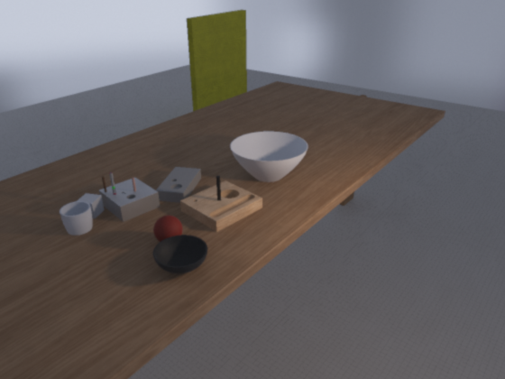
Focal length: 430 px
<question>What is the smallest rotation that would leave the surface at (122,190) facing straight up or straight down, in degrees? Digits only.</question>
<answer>0</answer>
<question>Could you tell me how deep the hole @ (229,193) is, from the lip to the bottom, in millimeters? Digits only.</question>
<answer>24</answer>
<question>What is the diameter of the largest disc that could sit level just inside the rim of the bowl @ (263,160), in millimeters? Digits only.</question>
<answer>221</answer>
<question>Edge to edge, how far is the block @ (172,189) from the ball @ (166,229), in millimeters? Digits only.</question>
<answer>146</answer>
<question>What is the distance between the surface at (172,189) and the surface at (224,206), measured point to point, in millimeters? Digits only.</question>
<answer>173</answer>
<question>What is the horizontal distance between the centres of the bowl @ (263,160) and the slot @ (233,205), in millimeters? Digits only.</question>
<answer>248</answer>
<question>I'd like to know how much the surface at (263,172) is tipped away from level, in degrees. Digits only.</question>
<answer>53</answer>
